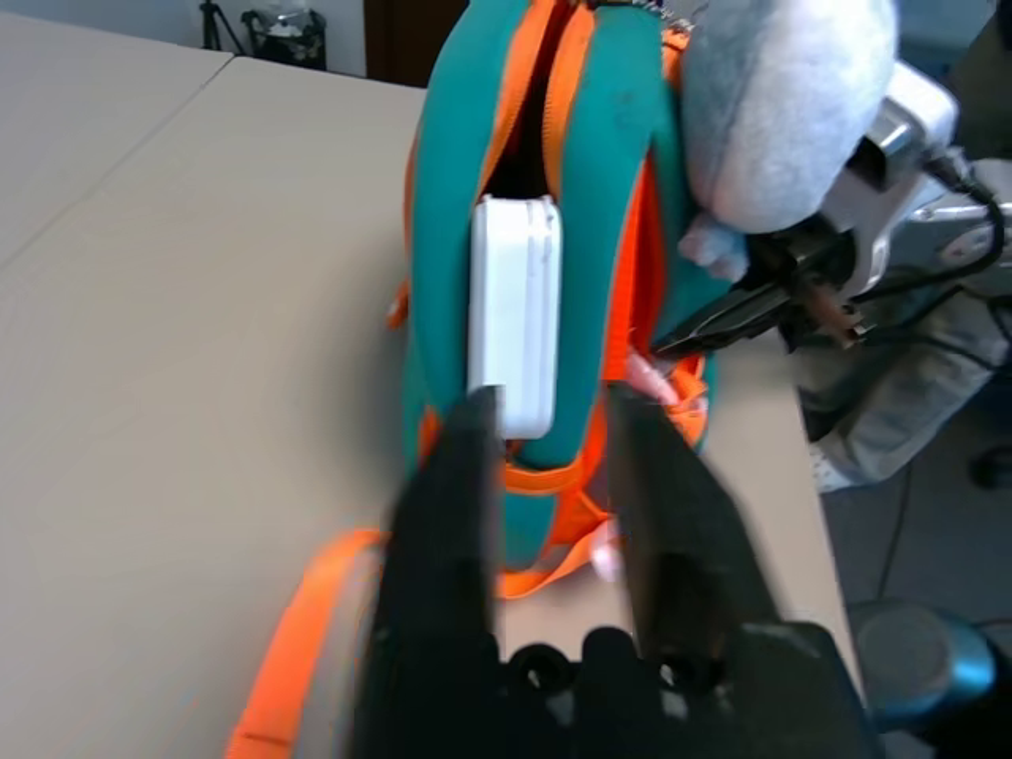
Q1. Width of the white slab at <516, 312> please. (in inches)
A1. 1.2

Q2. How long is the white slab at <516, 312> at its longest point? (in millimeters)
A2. 86

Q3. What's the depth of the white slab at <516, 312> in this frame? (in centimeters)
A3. 21.8

